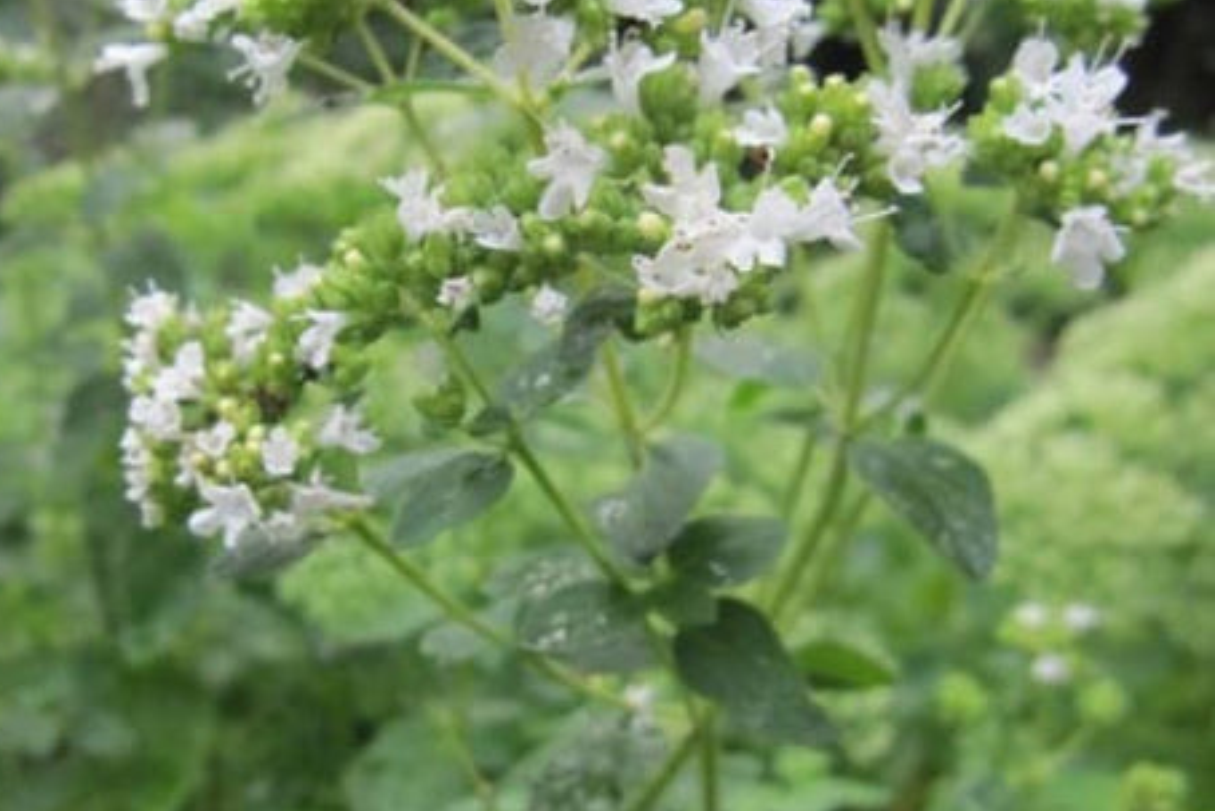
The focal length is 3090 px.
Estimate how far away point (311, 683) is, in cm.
28.3
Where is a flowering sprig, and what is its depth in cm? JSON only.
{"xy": [648, 119], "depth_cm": 18.6}
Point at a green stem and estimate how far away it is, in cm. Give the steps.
Position in the image: (844, 421)
Opposite edges: (777, 619), (887, 226)
Size in pixels = √((887 − 777)² + (619 − 226)²) = 408 px
Physical size ≈ 2.8 cm
Distance from the camera = focal length × physical size / size in pixels = 3090 × 2.8 / 408 = 21.2 cm
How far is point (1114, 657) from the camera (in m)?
0.288
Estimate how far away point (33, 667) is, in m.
0.269
